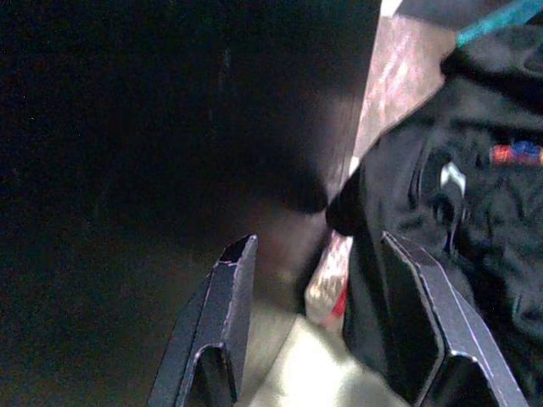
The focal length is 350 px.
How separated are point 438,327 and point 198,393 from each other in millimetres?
51

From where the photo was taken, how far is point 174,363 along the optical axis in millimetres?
67

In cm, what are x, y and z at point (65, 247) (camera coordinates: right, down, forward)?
(-6.6, 1.4, 10.9)

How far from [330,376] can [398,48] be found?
80.6 centimetres

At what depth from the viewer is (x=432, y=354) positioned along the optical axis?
71 millimetres

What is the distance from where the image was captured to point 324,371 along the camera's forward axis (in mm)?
686

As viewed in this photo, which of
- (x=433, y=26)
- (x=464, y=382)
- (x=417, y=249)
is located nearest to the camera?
(x=464, y=382)

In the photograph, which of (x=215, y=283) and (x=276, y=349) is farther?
(x=276, y=349)

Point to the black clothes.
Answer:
[459, 213]

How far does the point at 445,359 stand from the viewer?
0.223 ft

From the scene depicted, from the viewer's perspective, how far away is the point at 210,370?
0.234ft

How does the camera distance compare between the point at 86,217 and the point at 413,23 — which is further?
the point at 413,23

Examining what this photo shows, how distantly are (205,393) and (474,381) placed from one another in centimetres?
5.3

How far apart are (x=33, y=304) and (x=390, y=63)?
943 mm

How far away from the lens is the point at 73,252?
112 mm

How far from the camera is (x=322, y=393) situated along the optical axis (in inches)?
26.44

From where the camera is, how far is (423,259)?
0.291ft

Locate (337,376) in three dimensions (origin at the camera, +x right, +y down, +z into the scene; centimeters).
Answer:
(12.7, 34.1, 67.9)
